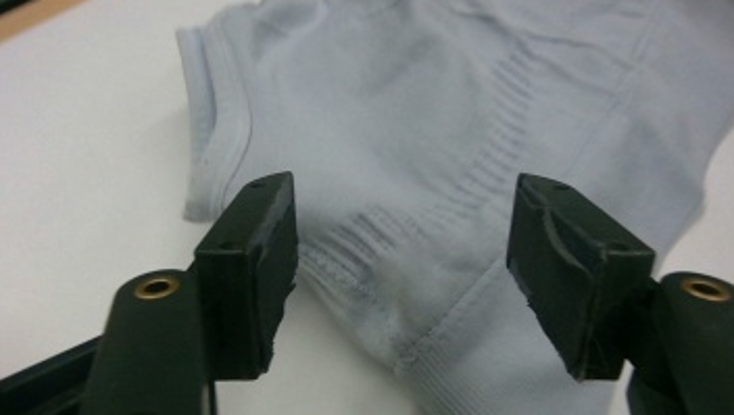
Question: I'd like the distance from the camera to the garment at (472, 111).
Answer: 21.8 cm

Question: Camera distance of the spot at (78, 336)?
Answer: 17.9 cm

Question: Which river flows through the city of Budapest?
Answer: The Danube

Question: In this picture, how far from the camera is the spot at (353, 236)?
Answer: 17.6 cm

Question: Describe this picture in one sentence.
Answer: A pale blue-grey piece of knitted clothing with ribbed details lies on a white surface, seen between the two black jaws of a gripper.

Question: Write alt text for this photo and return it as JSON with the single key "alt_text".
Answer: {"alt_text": "Black gripper jaws above a light grey-blue fabric item on a white surface"}

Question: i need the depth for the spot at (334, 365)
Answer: 16.2 cm

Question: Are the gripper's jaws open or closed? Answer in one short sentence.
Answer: The jaws are open, with a gap between them.

